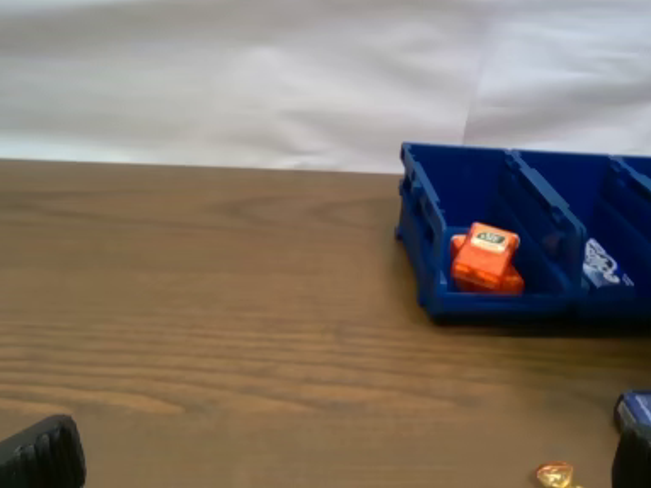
Operator: How much distance separates the camera from the surface at <119, 206>? In centimeters, please. Roughly is fine. Format: JSON
Robot: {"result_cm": 52}
Operator: So how far away from us is the white wall at <145, 46> in this picture? In centimeters, please. Roughly is fine. Format: JSON
Robot: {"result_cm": 56}
Operator: Quick one: the surface at <607, 48> nearer the lens than the tray at <551, 300>? Format: JSON
Robot: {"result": false}
Operator: Would you say the surface at <415, 454> lies more than 10cm from where the camera is? Format: JSON
Robot: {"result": true}
Operator: Give me the depth of the surface at <383, 14>. In centimeters, please. Roughly is fine. Format: JSON
Robot: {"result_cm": 55}
Operator: From the camera, how far is the surface at <31, 90>? In centimeters, please. Roughly is fine. Format: JSON
Robot: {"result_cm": 58}
Operator: How far away does the surface at <84, 109> sit from the point where this was shot? In centimeters, please. Roughly is fine. Format: JSON
Robot: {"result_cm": 59}
